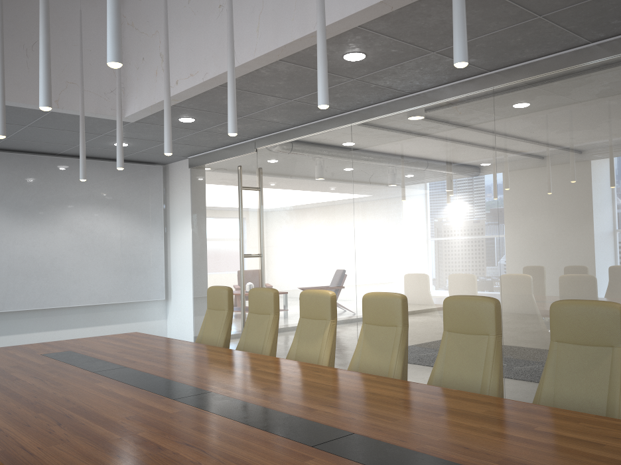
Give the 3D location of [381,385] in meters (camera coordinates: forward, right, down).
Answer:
(3.65, 0.44, 0.95)

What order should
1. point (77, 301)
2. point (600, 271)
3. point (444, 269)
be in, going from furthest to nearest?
point (77, 301) → point (444, 269) → point (600, 271)

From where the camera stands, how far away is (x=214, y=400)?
338cm

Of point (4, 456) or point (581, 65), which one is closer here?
point (4, 456)

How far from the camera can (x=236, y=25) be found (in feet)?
18.0

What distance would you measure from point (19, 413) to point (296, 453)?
1.71 metres

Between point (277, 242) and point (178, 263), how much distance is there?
2.98 m

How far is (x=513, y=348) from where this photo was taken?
18.8 feet

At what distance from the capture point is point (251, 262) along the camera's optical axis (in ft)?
29.5

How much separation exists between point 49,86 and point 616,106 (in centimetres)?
443

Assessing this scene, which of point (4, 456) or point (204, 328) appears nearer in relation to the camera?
point (4, 456)

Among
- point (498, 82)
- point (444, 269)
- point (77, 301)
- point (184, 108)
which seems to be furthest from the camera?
point (77, 301)

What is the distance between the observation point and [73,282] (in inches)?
384

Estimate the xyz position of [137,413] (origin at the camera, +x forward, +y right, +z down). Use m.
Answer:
(3.15, -0.93, 0.97)

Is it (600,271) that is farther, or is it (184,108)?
(184,108)

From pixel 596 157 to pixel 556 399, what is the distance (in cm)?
256

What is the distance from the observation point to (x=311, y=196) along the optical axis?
7958 mm

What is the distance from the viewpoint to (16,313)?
9.35 metres

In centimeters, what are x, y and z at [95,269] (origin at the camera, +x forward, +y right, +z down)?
(1001, -365, 64)

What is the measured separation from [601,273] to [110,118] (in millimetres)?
5797

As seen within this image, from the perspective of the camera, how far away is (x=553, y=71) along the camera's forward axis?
5.42 m

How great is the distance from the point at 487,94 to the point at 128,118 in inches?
169

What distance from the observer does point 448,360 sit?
13.4 ft
